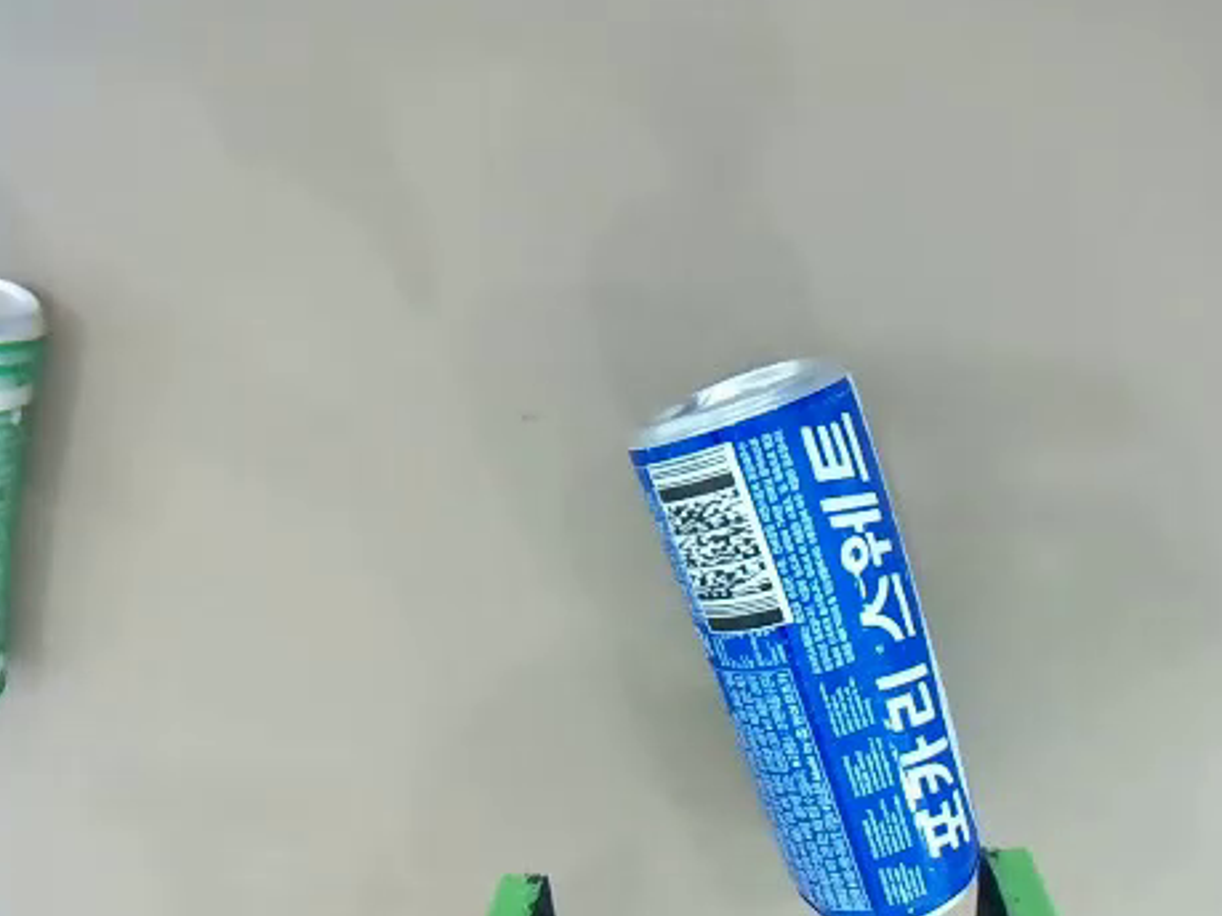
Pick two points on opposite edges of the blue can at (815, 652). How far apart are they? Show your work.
Actual span ≈ 4.6 cm
Edges: (720, 685), (922, 617)
Span in the image = sqrt((922 - 720)^2 + (685 - 617)^2) = 213 px
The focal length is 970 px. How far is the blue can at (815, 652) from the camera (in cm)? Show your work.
Distance = focal length * actual span / span in the image = 970 * 4.6 / 213 = 20.9 cm
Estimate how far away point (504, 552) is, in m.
0.240
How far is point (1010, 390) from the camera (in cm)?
21.8
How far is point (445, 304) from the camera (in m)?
0.220
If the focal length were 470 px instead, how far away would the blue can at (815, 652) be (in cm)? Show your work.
Distance = focal length * actual span / span in the image = 470 * 4.6 / 213 = 10.2 cm
